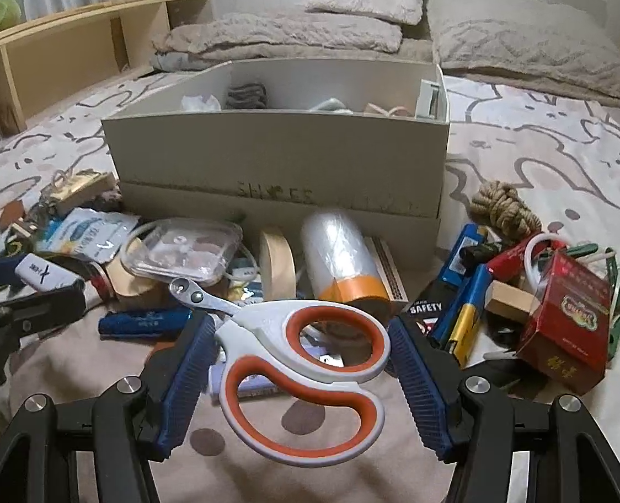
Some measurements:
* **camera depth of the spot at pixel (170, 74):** 37 inches
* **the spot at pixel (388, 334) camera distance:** 5 inches
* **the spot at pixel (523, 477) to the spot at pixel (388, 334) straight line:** 5 inches
